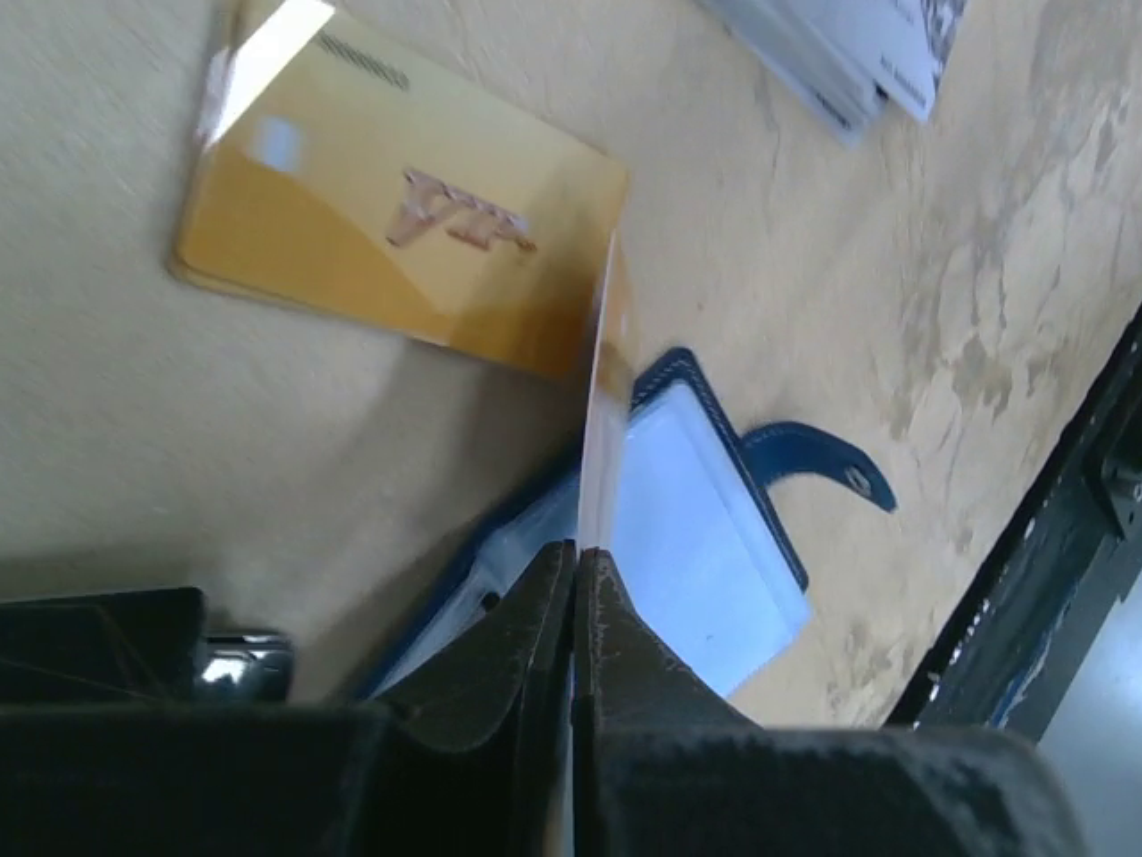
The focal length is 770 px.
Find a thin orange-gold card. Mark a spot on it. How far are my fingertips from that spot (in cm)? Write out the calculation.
Where the fingertips would meet: at (577, 562), depth ~ 14.8 cm
Thin orange-gold card: at (398, 209), depth ~ 15.3 cm
Ahead = object depth - fingertip depth = 15.3 - 14.8 = 0.5 cm
Right of the fingertips ~ -3.6 cm
Down from the fingertips ~ -6.9 cm
Distance = sqrt(ahead**2 + right**2 + down**2) = sqrt(0.5**2 + (-3.6)**2 + (-6.9)**2) = 7.8 cm
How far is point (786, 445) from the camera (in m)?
0.244
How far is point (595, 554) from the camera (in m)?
0.134
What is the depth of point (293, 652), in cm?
16.6
